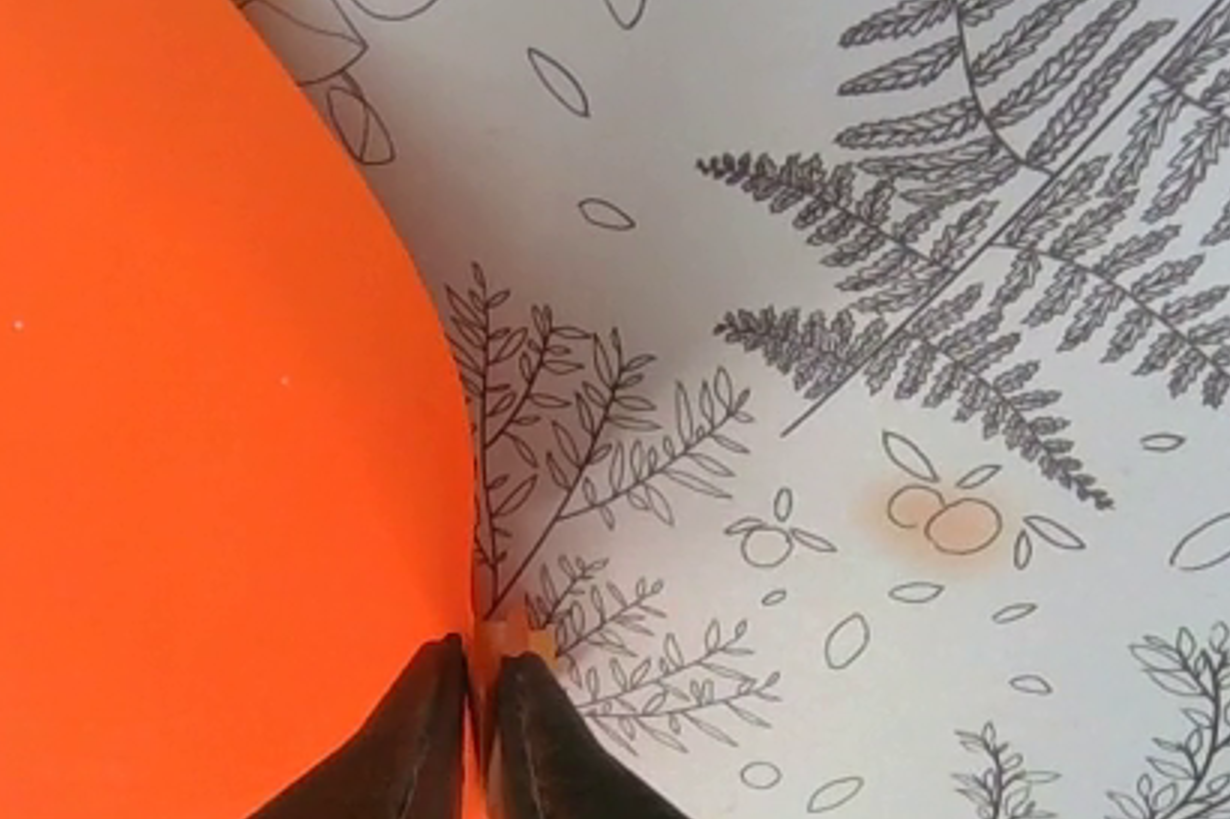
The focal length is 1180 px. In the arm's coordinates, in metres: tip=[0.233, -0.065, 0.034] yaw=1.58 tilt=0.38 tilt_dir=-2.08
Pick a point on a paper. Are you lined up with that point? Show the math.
Paper: at (916, 202)
Where the gripper would land: (535, 555)
Error right in the image ≈ 0.040 m
Error up in the image ≈ 0.058 m
Image right, in the arm's axes = (cos(yaw), sin(yaw)) = (cos(1.58), sin(1.58)) = (-0.009, 1.000)
Image up, in the arm's axes = (-sin(yaw), cos(yaw)) = (-1.000, -0.009)
Move = error right × image right + error up × image up = 0.040 × (-0.009, 1.000) + 0.058 × (-1.000, -0.009) = (-0.058, 0.039) m
Target = tip + move = (0.233, -0.065) + (-0.058, 0.039) = (0.175, -0.026) m
Distance to move = √((-0.058)² + 0.039²) = 0.070 m
Lined up (within 0.02 m)? 0.070 ≥ 0.02, so no
